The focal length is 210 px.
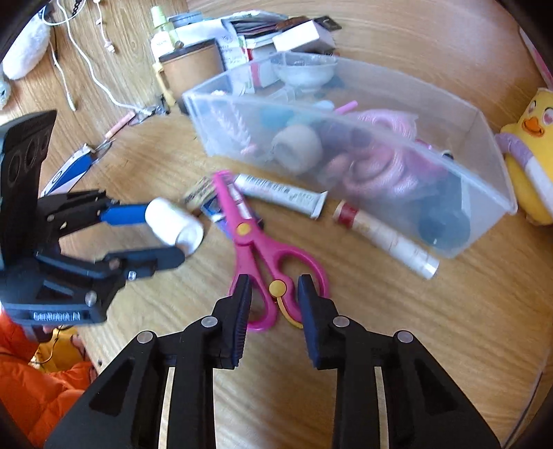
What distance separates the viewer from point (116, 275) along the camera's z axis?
9.6 cm

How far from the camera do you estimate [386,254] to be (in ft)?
0.431

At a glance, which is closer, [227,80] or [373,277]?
[373,277]

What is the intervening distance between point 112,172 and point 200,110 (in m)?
0.192

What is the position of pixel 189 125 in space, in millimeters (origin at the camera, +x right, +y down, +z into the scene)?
(-122, -153, 271)

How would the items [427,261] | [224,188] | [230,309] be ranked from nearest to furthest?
[230,309], [427,261], [224,188]

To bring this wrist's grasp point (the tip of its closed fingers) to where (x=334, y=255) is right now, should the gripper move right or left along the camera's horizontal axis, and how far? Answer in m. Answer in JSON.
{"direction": "right", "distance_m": 0.040}

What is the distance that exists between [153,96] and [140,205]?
39.3cm

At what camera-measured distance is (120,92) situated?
292mm

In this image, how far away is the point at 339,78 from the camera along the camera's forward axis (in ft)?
0.654

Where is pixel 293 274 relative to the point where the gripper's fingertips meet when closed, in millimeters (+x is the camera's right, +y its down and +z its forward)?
(12, -8, 5)

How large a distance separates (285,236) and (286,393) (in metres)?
0.104

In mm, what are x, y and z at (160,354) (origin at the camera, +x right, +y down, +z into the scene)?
(-41, 47, 61)

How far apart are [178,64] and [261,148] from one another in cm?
20.2

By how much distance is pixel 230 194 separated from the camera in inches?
6.15

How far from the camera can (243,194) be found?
0.173m

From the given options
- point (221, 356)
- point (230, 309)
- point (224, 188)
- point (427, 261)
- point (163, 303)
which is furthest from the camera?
point (224, 188)

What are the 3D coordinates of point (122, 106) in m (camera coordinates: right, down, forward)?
(-0.320, -0.264, 0.316)

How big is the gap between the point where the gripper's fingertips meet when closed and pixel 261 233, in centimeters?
3.6

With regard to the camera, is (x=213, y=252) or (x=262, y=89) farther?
(x=262, y=89)

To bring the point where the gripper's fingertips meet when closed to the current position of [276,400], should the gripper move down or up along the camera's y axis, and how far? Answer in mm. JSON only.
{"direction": "down", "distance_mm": 60}

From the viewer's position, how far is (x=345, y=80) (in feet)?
0.651

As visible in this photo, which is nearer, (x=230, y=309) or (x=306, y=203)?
(x=230, y=309)

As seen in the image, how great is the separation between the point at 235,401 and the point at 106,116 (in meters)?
0.509

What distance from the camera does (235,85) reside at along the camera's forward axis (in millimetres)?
185

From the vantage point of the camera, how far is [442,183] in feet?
0.280

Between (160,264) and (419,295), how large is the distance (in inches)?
6.76
